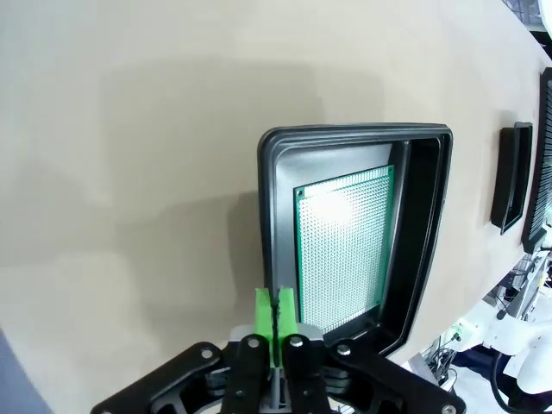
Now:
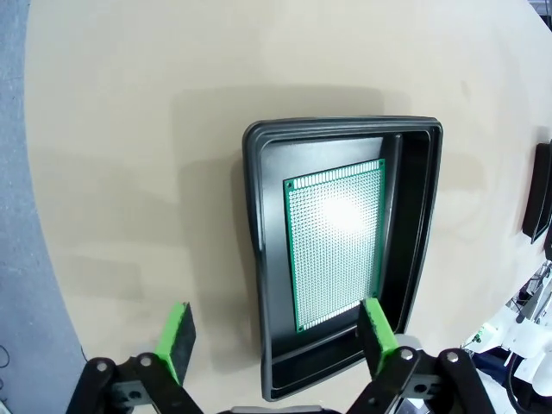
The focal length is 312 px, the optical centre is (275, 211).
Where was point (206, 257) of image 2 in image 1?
[101, 240]
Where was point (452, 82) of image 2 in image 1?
[379, 58]
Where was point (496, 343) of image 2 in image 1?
[477, 341]
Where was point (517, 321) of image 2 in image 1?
[498, 317]
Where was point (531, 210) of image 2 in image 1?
[499, 199]
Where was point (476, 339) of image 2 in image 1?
[456, 337]
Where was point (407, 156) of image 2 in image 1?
moved
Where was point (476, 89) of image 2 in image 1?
[413, 66]
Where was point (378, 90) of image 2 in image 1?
[279, 67]
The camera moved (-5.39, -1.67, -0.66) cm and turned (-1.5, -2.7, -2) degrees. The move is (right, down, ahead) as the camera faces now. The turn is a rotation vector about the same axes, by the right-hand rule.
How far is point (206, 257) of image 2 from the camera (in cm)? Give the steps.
Match in image 1: (101, 240)
Lens distortion: too large to triangulate
Depth ≈ 17.1 cm
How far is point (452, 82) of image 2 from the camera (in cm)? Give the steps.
Match in image 1: (379, 58)
Lens distortion: too large to triangulate
Depth ≈ 22.6 cm
